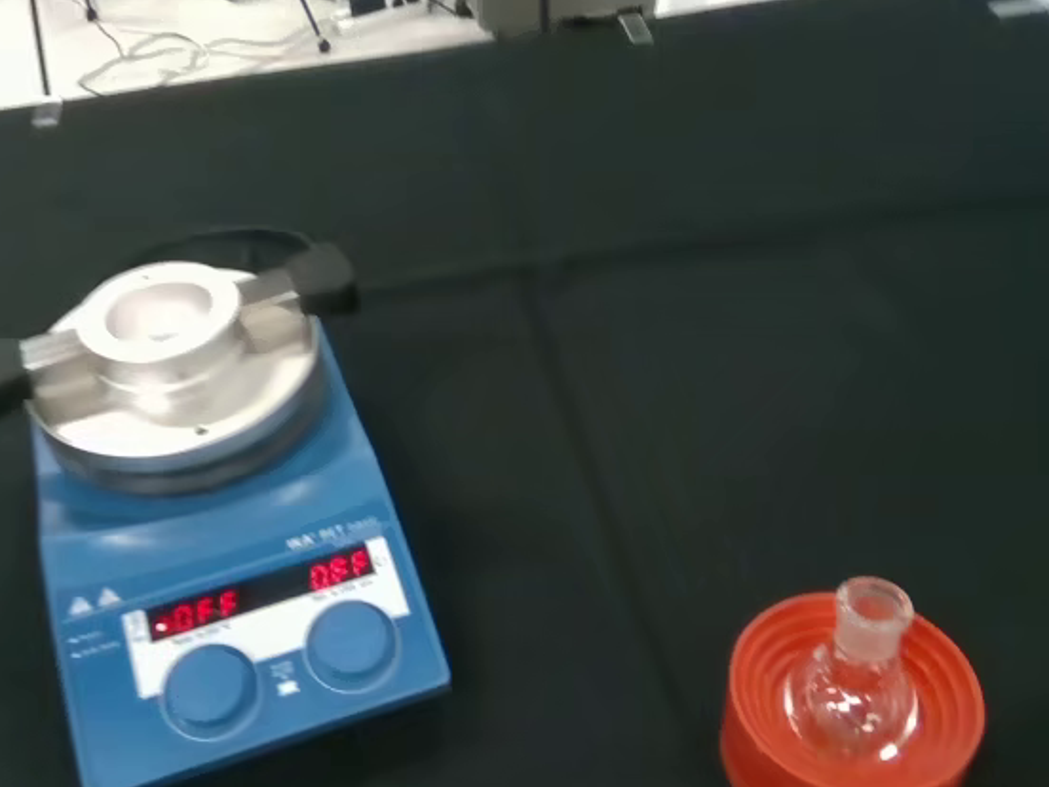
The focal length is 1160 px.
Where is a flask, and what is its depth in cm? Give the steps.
Position in the image: (852, 687)
Edges: (795, 671), (905, 671)
Apparent size = 905 - 795 = 110 px
Physical size: about 4.0 cm
Distance = focal length * physical size / apparent size = 1160 * 4.0 / 110 = 42.2 cm
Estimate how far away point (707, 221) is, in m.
0.776
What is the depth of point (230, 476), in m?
0.544
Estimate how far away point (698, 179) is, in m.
0.815
